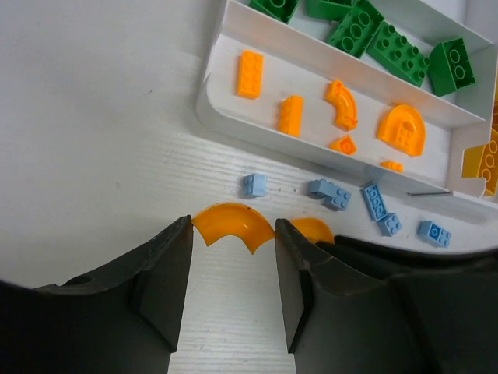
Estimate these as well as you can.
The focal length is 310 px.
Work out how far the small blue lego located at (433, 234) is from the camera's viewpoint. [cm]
Depth: 28.8 centimeters.
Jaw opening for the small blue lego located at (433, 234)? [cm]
1.8 centimeters
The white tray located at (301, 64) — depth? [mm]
Approximately 251 millimeters.
